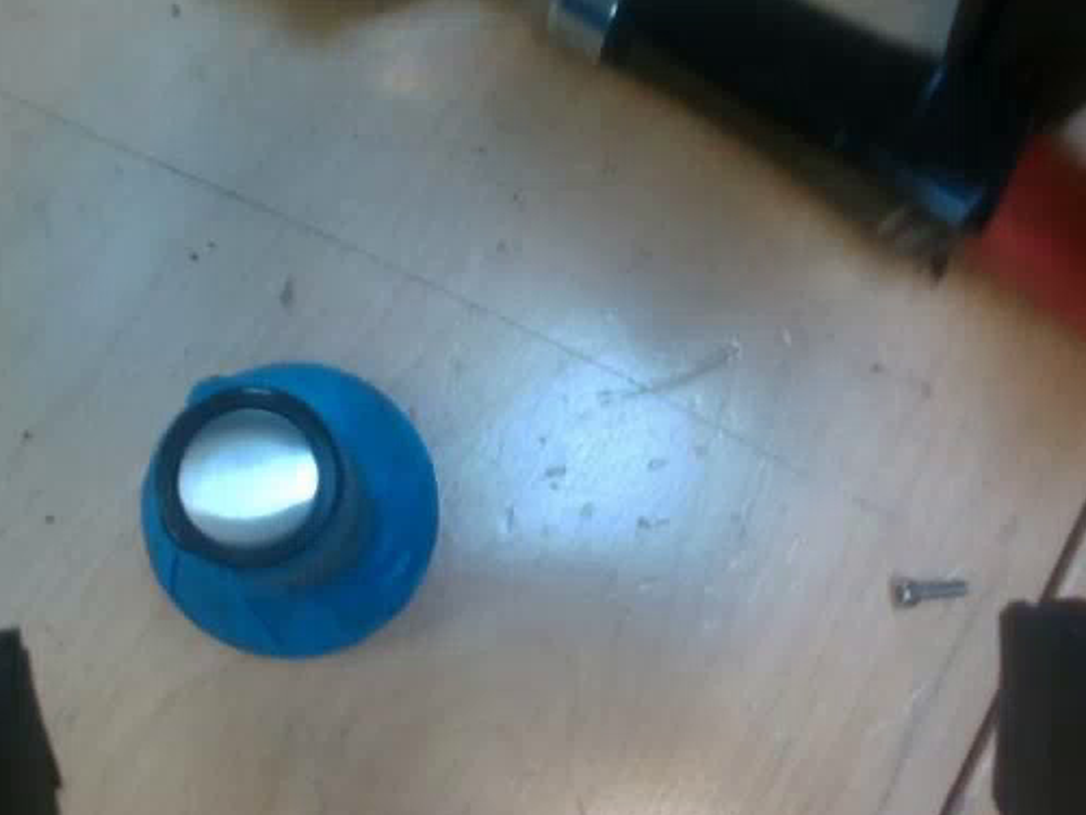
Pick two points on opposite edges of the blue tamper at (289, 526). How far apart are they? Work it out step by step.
Real span ≈ 4.9 cm
Edges: (289, 365), (289, 655)
Span in the image = 655 - 365 = 290 px
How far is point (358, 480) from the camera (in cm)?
19.0
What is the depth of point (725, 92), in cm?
23.2
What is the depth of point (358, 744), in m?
0.231
